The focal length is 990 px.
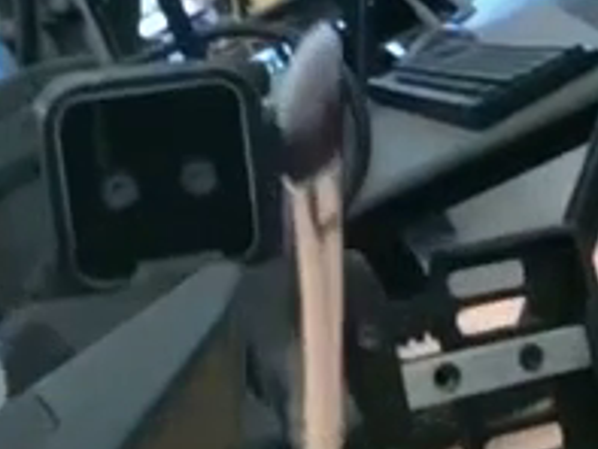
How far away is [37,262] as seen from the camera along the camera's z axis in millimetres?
266

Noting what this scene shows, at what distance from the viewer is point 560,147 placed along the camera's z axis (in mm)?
1006

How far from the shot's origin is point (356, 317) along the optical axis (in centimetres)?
19.3

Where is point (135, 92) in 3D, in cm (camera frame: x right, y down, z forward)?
(-3.6, -2.9, 21.4)

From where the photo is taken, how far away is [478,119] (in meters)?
1.035

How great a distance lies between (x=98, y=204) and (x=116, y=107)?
0.070 feet

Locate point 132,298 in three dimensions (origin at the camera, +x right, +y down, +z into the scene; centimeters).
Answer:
(-3.2, 1.4, 19.3)

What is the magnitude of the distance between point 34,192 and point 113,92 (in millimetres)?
67

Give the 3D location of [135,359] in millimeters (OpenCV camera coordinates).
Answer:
(-13, 11, 82)

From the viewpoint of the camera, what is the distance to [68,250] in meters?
0.212

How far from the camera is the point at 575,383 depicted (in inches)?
8.69

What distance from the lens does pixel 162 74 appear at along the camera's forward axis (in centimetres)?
21.7

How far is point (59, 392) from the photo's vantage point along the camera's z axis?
0.250ft

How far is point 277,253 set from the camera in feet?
0.743
